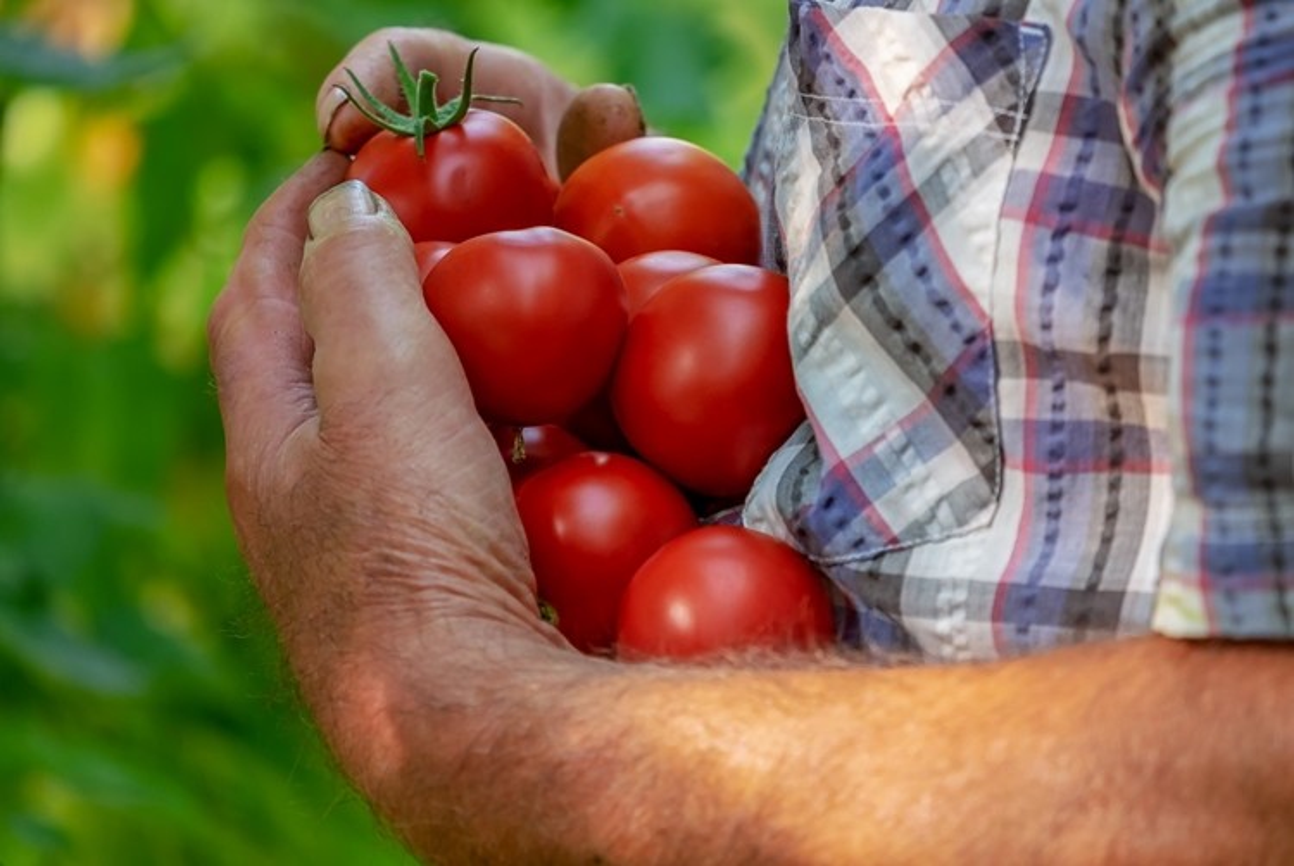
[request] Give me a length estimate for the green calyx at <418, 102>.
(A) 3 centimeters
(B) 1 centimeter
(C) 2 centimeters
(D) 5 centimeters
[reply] (D) 5 centimeters
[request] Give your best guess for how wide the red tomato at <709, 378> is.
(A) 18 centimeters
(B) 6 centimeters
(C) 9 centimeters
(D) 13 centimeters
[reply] (B) 6 centimeters
